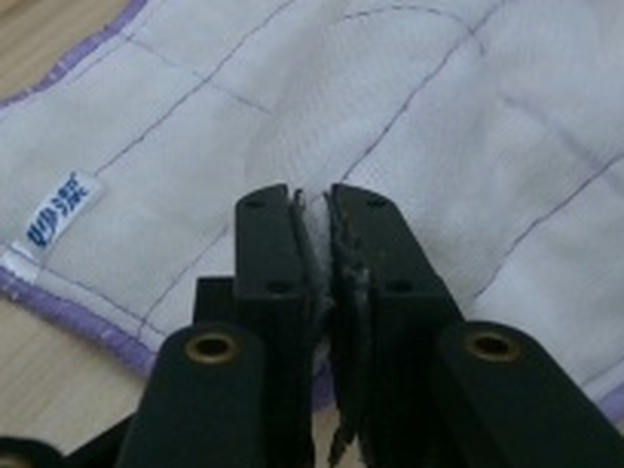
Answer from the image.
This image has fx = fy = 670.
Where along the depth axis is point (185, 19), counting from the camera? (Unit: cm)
23.2 centimeters
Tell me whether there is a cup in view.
No, there isn't a cup.
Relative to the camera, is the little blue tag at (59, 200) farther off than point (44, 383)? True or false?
True
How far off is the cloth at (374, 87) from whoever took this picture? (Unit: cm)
15.2 centimeters
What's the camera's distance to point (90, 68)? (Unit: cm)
21.5 centimeters
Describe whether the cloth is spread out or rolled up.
The cloth is spread out, with some wrinkles.
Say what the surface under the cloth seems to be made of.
It seems to be made of light-coloured wood.
